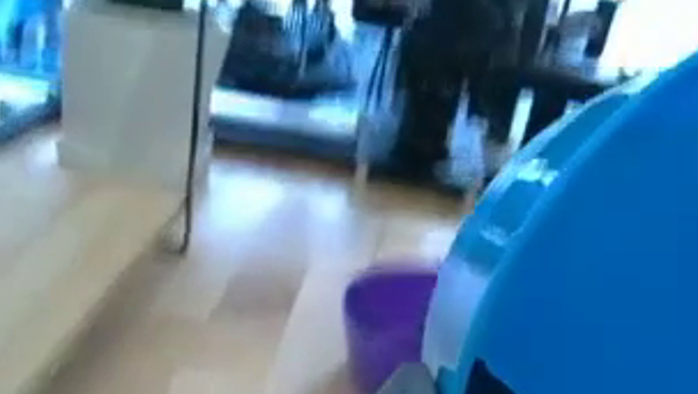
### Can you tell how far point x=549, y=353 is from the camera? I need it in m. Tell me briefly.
0.144 m, roughly.

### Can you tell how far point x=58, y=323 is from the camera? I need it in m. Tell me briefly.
0.363 m, roughly.

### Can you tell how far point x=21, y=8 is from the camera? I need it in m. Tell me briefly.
2.044 m, roughly.

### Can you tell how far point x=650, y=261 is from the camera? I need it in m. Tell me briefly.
0.146 m, roughly.

